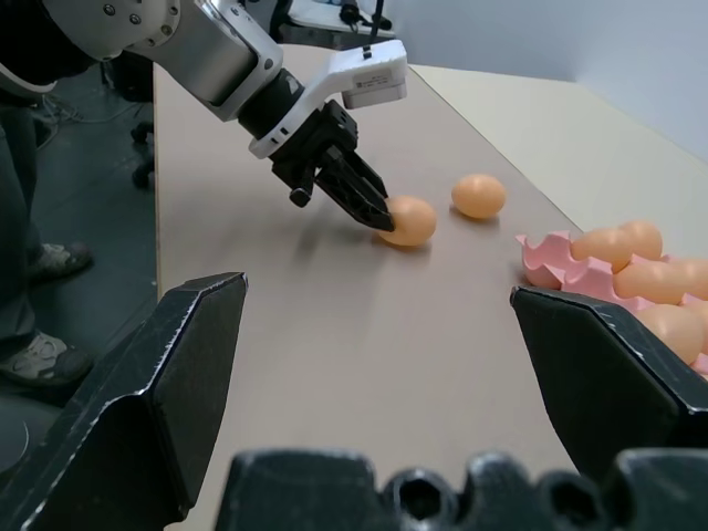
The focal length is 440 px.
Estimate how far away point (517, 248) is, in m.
0.385
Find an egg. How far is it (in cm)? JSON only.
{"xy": [478, 194], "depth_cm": 38.6}
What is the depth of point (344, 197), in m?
0.311
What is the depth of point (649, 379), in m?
0.062
